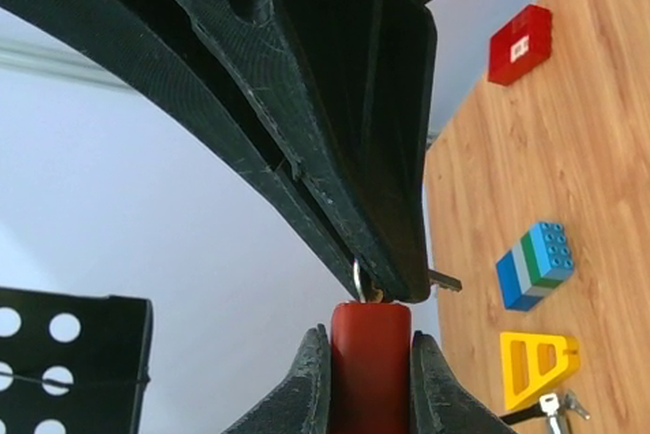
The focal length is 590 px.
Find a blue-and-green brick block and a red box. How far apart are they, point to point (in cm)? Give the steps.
Blue-and-green brick block: at (534, 268), depth ≈ 65.7 cm
Red box: at (522, 41), depth ≈ 74.7 cm
Difference in the image plane ≈ 28.9 cm
Depth difference = 74.7 − 65.7 = 9.0 cm
Total distance = √(difference in the image plane² + depth difference²) = √(28.9² + 9.0²) = 30.3 cm
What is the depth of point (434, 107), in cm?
102.8
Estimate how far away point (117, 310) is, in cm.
47.7
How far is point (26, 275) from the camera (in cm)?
76.8
